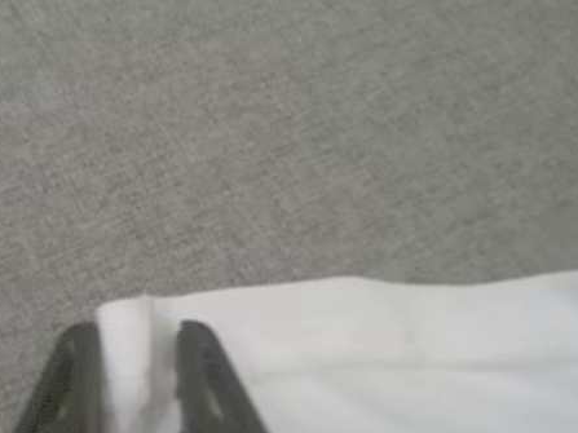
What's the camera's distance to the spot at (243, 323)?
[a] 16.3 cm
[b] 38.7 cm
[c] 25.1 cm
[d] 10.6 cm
d
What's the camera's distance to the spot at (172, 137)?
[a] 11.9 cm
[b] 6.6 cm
a
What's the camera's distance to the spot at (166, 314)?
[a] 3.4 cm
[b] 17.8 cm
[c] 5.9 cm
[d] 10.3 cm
d
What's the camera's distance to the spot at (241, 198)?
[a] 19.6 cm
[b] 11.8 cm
b
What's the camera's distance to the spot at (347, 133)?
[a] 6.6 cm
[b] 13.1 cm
b
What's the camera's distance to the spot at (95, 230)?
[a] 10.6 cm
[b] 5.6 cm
a
